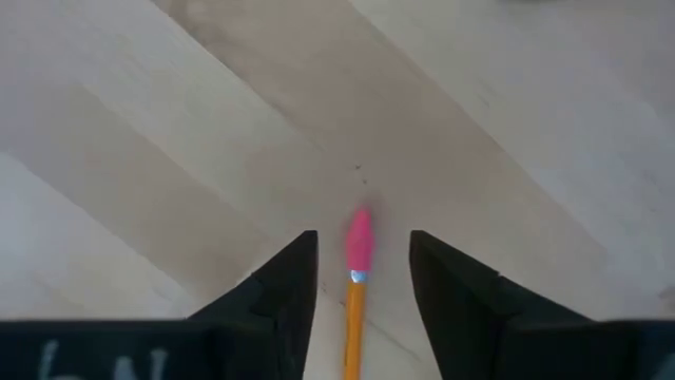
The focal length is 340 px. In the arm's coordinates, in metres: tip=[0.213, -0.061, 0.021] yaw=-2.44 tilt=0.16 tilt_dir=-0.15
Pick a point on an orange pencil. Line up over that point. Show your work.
Orange pencil: at (360, 235)
Where the gripper would land: (371, 209)
Offset right in the picture ≈ -0.005 m
Offset up in the picture ≈ -0.012 m
Picture right, in the arm's axes = (cos(yaw), sin(yaw)) = (cos(-2.44), sin(-2.44)) = (-0.764, -0.645)
Picture up, in the arm's axes = (-sin(yaw), cos(yaw)) = (0.645, -0.764)
Move = offset right × picture right + offset up × picture up = -0.005 × (-0.764, -0.645) + (-0.012) × (0.645, -0.764) = (-0.004, 0.012) m
Target = tip + move = (0.213, -0.061) + (-0.004, 0.012) = (0.209, -0.049) m
Distance to move = √((-0.004)² + 0.012²) = 0.013 m
Lined up already (within 0.02 m)? 0.013 < 0.02, so yes
